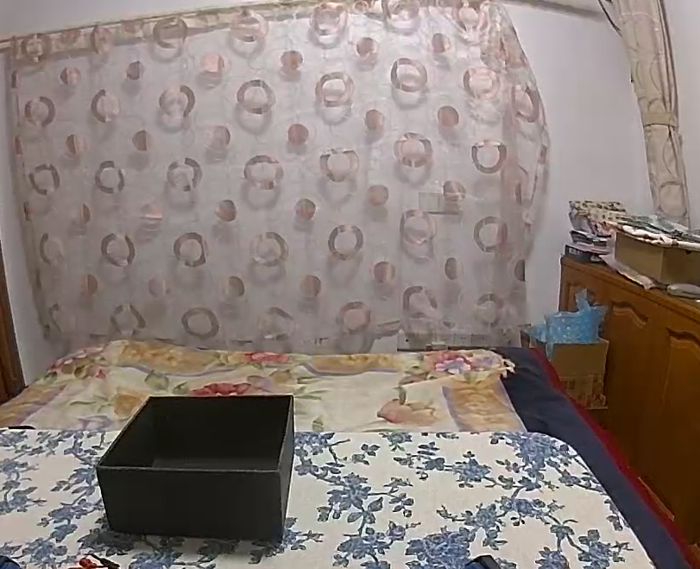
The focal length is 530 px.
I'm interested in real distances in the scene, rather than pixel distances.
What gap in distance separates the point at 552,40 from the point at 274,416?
2348 millimetres

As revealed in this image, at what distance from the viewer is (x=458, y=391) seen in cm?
132.2

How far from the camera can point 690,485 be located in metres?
1.26

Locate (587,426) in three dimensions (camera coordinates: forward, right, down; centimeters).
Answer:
(111.1, 55.7, 28.9)

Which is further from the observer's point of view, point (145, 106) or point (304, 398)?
point (145, 106)

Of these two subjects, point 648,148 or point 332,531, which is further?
point 648,148

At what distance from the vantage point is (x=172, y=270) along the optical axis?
2.21m

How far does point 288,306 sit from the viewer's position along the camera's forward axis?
2.27 m

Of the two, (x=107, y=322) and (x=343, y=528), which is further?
(x=107, y=322)

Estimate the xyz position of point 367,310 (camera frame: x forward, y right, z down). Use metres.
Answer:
(2.294, 0.074, 0.110)

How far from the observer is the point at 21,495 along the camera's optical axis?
1.192ft

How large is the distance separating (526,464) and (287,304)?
187.7 centimetres

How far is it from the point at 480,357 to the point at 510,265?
0.84 meters

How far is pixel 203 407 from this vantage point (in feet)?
1.43

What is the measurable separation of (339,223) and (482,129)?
2.449 feet

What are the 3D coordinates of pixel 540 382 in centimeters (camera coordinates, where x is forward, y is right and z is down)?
(137.0, 52.4, 23.9)

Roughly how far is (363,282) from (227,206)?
652 mm

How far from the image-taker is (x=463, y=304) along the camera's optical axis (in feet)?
7.54

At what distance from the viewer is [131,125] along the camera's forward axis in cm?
209.3

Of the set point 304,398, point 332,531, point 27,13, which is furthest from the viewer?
point 27,13

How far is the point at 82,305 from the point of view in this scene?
2.20 meters

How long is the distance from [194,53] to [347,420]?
1.71 metres

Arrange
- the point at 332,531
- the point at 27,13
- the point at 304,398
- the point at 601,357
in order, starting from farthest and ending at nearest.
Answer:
1. the point at 27,13
2. the point at 601,357
3. the point at 304,398
4. the point at 332,531
